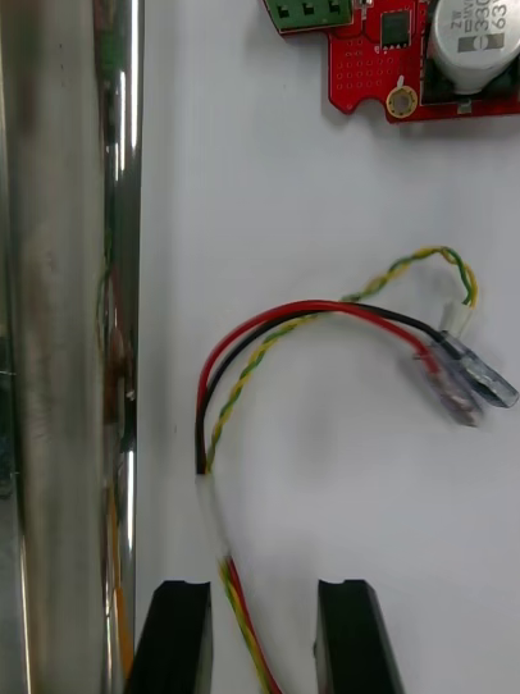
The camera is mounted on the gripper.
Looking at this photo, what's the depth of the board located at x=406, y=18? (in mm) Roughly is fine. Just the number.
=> 97
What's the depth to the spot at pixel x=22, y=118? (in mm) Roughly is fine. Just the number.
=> 93
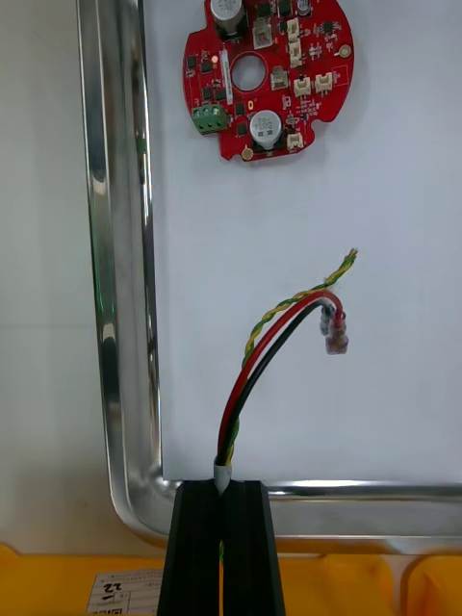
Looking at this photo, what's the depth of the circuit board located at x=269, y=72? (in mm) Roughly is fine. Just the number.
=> 199
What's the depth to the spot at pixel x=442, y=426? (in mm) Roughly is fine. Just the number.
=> 232
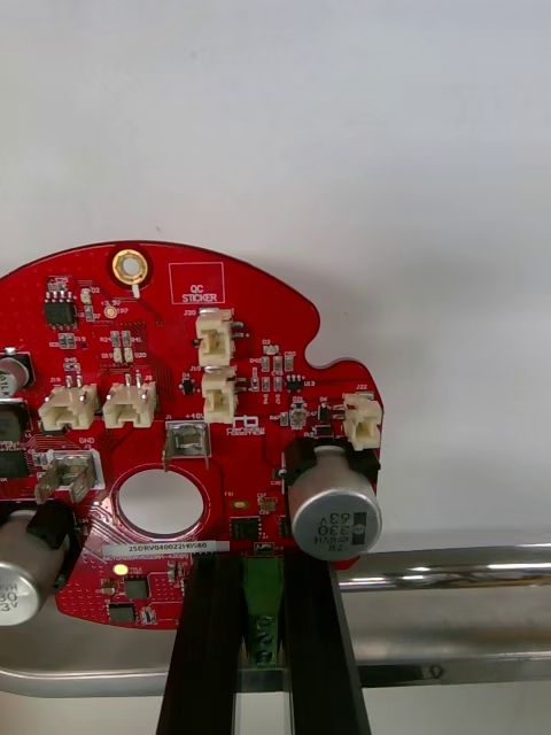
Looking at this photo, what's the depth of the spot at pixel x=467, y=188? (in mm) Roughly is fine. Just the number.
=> 115
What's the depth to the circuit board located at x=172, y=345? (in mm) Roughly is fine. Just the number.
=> 92
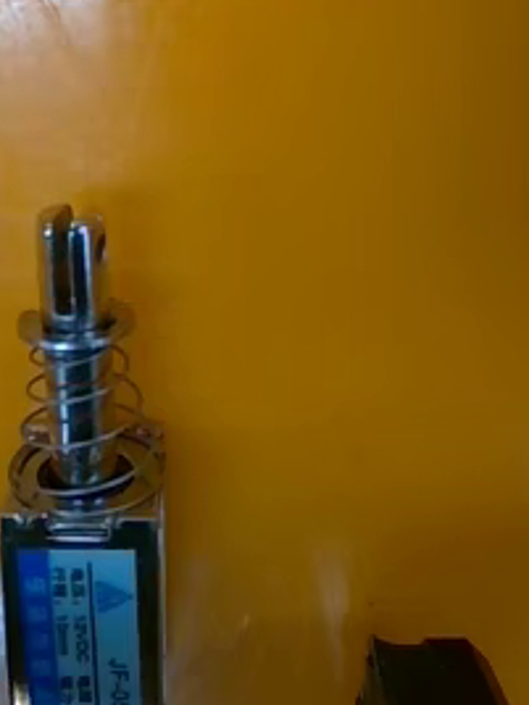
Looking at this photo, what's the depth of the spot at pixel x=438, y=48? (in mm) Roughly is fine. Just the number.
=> 90
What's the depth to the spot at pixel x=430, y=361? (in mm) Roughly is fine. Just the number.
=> 102
